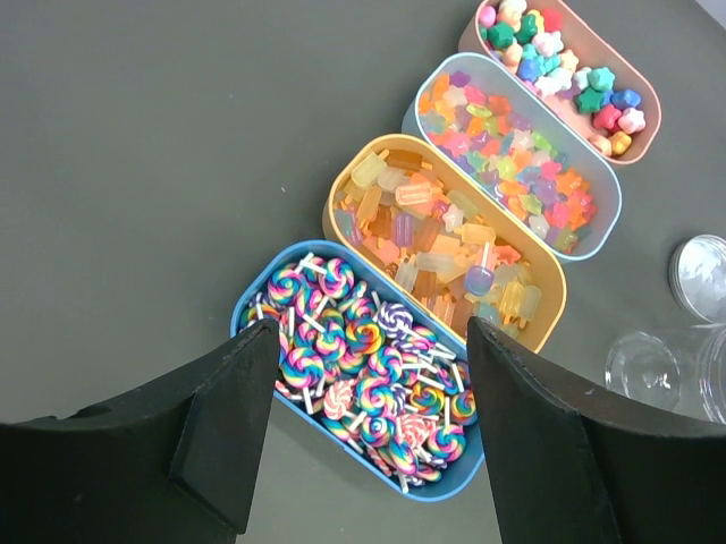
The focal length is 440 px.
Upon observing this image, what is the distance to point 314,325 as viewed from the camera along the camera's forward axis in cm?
29.3

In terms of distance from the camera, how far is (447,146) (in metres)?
0.361

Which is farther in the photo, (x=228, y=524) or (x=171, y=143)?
(x=171, y=143)

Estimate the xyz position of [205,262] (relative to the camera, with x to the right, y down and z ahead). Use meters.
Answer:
(-0.114, -0.007, 0.309)

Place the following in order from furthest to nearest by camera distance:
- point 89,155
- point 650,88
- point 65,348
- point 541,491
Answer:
1. point 650,88
2. point 89,155
3. point 65,348
4. point 541,491

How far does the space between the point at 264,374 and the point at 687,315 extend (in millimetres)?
436

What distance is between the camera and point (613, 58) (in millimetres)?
396

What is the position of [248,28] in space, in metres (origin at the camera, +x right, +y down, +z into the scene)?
(-0.096, -0.195, 0.351)

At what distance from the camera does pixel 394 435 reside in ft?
0.963

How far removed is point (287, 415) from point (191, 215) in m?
0.155

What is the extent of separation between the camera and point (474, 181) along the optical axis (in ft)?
1.081

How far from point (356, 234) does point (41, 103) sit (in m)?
0.234

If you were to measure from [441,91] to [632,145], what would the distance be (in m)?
0.188

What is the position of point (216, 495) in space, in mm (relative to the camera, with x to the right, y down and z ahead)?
(-32, 47, 93)

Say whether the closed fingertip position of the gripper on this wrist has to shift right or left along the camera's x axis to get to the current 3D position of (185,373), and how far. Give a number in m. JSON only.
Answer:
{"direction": "left", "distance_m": 0.041}

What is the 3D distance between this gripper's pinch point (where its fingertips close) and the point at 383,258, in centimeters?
18.5

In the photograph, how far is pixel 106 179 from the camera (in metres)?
0.302

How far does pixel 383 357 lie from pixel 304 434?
0.077 m

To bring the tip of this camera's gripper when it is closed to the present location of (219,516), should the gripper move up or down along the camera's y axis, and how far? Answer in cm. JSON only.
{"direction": "down", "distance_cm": 3.3}

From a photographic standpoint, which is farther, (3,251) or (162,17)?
(162,17)

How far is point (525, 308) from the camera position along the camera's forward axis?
0.350 m

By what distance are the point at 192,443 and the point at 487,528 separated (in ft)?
1.037

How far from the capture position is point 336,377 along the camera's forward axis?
0.980 feet

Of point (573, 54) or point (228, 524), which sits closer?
point (228, 524)

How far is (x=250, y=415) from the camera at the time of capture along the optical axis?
0.381ft

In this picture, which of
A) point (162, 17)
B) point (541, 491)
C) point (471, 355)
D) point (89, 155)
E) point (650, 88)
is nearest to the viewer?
point (541, 491)

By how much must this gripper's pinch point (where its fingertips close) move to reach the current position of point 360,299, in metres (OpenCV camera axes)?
(-0.007, 0.000, 0.171)
